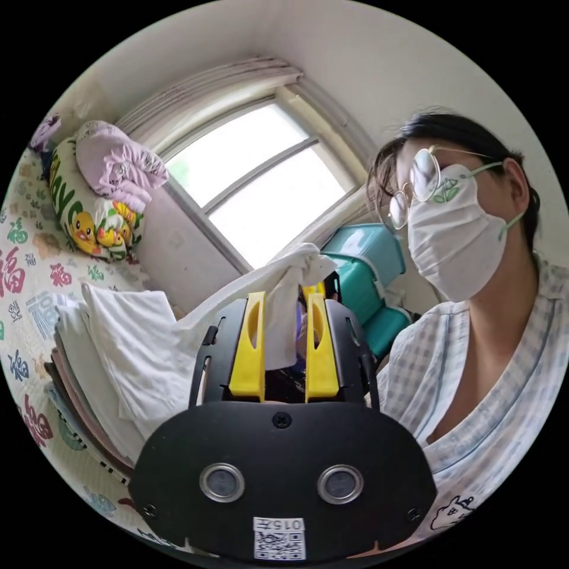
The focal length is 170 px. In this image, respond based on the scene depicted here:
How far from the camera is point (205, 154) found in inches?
42.36

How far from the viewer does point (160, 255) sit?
3.274 ft

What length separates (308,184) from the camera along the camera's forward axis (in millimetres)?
1422

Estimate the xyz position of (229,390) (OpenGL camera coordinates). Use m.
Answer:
(-0.025, -0.043, -0.062)

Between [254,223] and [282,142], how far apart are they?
2.985 ft

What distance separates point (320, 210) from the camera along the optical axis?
58.81 inches

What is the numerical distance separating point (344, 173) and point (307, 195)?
61.9cm

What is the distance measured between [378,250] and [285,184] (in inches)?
41.60

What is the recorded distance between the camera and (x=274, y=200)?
1.353 m

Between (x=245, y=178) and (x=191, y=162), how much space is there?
53.4 centimetres

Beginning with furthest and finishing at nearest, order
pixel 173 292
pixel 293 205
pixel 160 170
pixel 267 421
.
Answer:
pixel 293 205 > pixel 173 292 > pixel 160 170 > pixel 267 421

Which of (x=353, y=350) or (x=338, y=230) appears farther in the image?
(x=338, y=230)

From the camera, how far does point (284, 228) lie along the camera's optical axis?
4.660ft

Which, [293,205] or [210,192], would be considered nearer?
[210,192]

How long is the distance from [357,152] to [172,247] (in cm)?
204.0

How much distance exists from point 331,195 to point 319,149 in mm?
567

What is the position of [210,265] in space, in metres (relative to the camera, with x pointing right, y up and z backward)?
(-0.568, 0.185, -1.133)

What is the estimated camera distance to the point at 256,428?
0.140ft

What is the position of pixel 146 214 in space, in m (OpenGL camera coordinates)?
(-1.036, 0.559, -0.878)

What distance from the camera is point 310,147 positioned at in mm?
1353

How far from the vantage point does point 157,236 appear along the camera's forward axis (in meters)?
0.957

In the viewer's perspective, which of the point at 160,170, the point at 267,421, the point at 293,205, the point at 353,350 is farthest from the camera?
the point at 293,205

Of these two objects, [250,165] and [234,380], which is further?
[250,165]
